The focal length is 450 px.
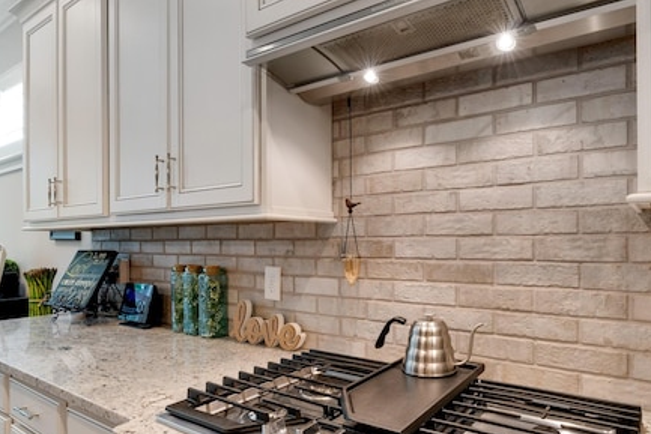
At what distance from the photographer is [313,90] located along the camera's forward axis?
4.92 ft

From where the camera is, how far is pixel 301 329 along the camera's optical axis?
1.70 metres

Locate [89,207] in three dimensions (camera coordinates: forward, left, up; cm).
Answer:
(217, 104, 3)

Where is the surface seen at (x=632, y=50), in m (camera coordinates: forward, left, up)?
(1.02, -0.74, 0.40)

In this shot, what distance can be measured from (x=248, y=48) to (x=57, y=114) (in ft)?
4.66

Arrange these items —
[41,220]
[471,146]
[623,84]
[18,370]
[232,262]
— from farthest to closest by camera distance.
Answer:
1. [41,220]
2. [232,262]
3. [18,370]
4. [471,146]
5. [623,84]

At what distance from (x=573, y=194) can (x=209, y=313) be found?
1491 mm

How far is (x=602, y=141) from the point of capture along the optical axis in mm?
1055

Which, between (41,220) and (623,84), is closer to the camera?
(623,84)

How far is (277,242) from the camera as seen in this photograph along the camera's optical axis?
1820mm

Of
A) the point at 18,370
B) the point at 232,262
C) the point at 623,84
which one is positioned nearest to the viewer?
the point at 623,84

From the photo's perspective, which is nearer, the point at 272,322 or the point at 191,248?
the point at 272,322

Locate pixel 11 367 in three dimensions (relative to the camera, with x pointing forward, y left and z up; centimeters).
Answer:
(165, 106, -52)

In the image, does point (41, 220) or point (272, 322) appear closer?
point (272, 322)

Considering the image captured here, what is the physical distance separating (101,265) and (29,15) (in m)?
1.39

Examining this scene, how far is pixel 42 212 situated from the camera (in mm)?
2494

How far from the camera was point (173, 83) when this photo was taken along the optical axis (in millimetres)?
1755

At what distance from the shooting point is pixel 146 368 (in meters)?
1.53

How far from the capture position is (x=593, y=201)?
3.48 ft

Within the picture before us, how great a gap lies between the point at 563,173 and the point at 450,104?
1.33ft

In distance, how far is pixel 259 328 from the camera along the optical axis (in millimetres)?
1793

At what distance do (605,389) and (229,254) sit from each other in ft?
5.01

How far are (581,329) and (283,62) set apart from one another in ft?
3.73
